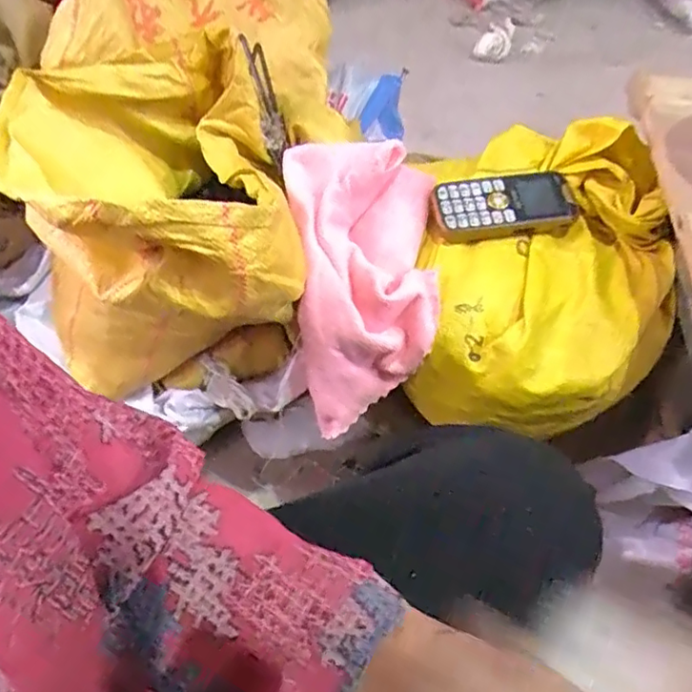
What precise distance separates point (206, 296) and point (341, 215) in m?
0.166

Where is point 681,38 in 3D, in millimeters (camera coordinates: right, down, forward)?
(1092, -1002, 1904)

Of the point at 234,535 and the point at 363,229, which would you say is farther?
the point at 363,229

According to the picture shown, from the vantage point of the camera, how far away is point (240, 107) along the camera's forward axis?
1.638 feet

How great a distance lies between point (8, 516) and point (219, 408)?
1.134ft

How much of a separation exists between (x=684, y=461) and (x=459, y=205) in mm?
292

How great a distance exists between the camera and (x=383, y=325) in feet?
1.578

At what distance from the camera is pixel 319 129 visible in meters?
0.526

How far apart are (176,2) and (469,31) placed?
51.75 inches

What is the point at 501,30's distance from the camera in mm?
1542

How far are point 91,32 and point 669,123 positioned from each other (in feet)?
1.899

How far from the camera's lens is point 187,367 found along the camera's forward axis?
576 millimetres

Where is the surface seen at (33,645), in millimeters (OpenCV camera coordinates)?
(-129, 124, 242)

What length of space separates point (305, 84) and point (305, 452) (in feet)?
1.584

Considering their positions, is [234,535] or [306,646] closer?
[306,646]

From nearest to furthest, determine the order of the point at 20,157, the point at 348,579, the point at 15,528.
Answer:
the point at 15,528, the point at 348,579, the point at 20,157

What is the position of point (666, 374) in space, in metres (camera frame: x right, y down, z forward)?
(0.319, 0.028, 0.582)

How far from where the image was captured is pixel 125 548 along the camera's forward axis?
284mm

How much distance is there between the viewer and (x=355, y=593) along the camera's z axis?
272 millimetres

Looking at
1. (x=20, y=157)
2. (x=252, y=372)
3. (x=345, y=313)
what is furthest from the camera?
(x=252, y=372)

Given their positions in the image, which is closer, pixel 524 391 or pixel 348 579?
pixel 348 579

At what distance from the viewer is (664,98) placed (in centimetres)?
61.7

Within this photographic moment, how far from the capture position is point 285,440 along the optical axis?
33.32 inches
